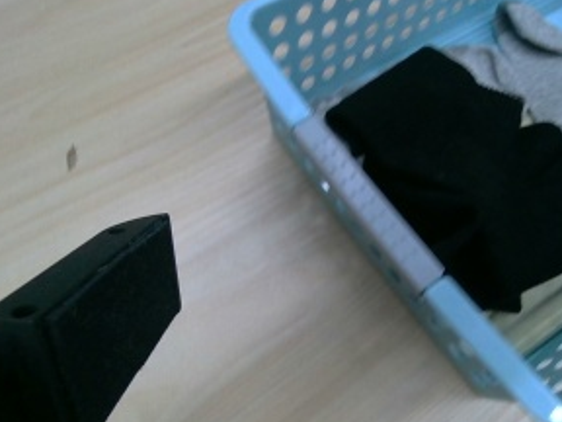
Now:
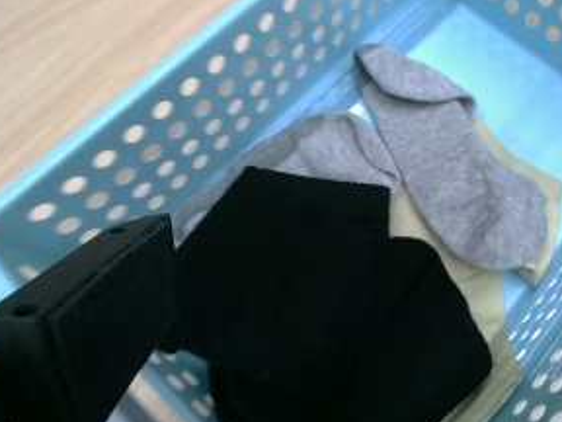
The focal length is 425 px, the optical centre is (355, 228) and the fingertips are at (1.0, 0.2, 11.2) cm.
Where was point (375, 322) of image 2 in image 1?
[514, 182]
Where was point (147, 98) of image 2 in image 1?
out of view
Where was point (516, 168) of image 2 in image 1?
out of view
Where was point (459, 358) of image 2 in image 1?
out of view
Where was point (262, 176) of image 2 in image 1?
[435, 54]
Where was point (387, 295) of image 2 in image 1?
[526, 165]
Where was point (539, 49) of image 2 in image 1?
out of view
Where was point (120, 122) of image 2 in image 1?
out of view
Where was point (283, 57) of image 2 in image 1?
out of view
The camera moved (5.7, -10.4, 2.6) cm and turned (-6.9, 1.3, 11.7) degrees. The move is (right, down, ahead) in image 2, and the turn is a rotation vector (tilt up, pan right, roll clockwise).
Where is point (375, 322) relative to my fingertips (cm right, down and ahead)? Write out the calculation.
Same point in image 1: (514, 182)
Lens distortion: small
Without the rotation = (514, 182) rotated by (6.9, -1.3, -11.7) degrees = (489, 99)
Parallax in y = 99 - 322 = -223 px
Pixels from centre = 99 - 228 = -129 px
Depth = (focal length * move down - pixels from centre * move ahead) / parallax = (425 * (-10.4) - (-129) * 2.6) / (-223) = (-4420 - (-335.4)) / (-223) = -4084.6 / (-223) = 18.3 cm
Right of the camera = (x - centre x) * depth / focal length = (375 - 355) * 18.3 / 425 = 0.9 cm
Down from the camera = (y - centre y) * depth / focal length = (322 - 228) * 18.3 / 425 = 4.0 cm
From the fingertips = (right, down, depth) - fingertips = (0.9, 4.0, 18.3) - (1.0, 0.2, 11.2) = (-0.1, 3.8, 7.1) cm
Would closing now pinch that exact spot? no
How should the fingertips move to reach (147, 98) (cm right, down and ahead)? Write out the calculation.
Same point in image 1: out of view, so can't triangulate
Depth ≈ 16.5 cm
Right of the camera = (x - centre x) * depth / focal length = (147 - 355) * 16.5 / 425 = -8.1 cm
Down from the camera = (y - centre y) * depth / focal length = (98 - 228) * 16.5 / 425 = -5.0 cm
From the fingertips = (right, down, depth) - fingertips = (-8.1, -5.0, 16.5) - (1.0, 0.2, 11.2) = (-9.1, -5.2, 5.3) cm
Would closing now pinch that exact spot? no
